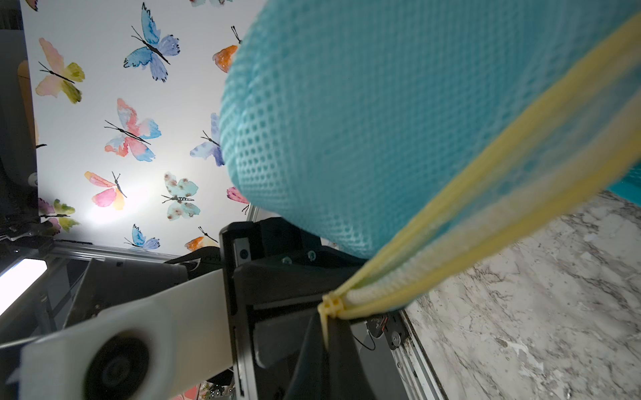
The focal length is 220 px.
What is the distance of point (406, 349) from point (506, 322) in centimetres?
23.7

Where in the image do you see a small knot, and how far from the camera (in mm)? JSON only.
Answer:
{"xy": [331, 304], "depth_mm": 85}

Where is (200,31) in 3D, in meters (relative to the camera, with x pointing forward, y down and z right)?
(0.521, -0.364, -0.284)

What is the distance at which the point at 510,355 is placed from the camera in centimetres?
34.2

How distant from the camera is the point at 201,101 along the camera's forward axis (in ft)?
1.94

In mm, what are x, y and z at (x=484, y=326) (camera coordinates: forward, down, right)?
(382, 204, 276)

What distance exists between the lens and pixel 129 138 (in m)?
0.60

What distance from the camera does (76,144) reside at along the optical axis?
58.3 centimetres

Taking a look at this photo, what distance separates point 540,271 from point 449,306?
0.17 m

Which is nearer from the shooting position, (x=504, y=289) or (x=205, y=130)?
(x=504, y=289)

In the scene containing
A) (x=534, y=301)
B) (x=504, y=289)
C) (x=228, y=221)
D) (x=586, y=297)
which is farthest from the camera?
(x=228, y=221)

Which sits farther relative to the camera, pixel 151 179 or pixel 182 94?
pixel 151 179

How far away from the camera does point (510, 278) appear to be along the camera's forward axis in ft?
1.18

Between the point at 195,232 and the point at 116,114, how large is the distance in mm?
375

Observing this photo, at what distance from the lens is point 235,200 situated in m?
0.74

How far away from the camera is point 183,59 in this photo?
543 mm

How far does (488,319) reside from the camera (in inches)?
14.91

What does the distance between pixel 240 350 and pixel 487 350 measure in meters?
0.44
